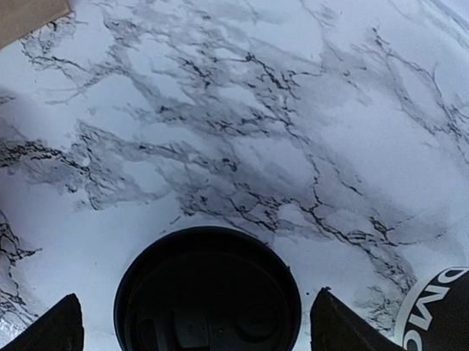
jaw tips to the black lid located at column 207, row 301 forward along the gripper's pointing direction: 0.7in.
